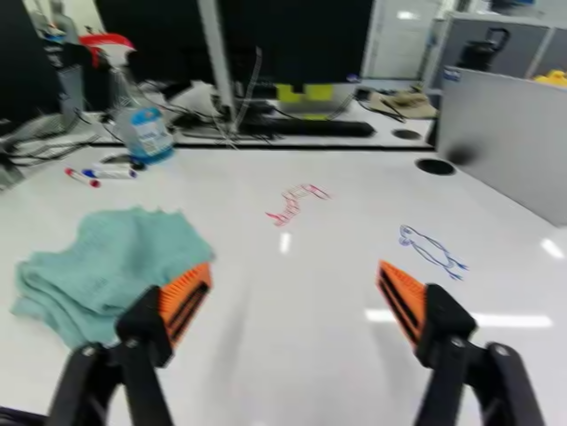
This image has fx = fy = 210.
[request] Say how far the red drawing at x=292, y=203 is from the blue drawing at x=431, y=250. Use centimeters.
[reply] ~24.8 cm
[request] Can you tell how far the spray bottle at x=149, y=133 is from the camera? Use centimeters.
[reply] ~51.9 cm
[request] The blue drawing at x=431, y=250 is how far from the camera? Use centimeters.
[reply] ~32.6 cm
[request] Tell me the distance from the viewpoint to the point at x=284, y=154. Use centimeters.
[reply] ~59.3 cm
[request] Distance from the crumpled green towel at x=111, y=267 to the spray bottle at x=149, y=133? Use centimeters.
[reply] ~41.5 cm
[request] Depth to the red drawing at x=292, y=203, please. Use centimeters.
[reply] ~41.9 cm
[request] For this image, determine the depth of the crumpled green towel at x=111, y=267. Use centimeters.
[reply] ~23.9 cm
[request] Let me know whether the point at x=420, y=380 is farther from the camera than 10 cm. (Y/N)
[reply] Y
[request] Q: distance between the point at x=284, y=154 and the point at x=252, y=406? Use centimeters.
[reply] ~53.8 cm
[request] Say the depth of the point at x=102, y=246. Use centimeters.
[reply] ~27.6 cm
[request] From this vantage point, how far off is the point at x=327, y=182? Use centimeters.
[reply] ~48.3 cm
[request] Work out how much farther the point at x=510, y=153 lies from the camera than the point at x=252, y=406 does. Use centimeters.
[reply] ~21.2 cm
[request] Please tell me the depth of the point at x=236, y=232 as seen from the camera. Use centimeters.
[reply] ~35.7 cm
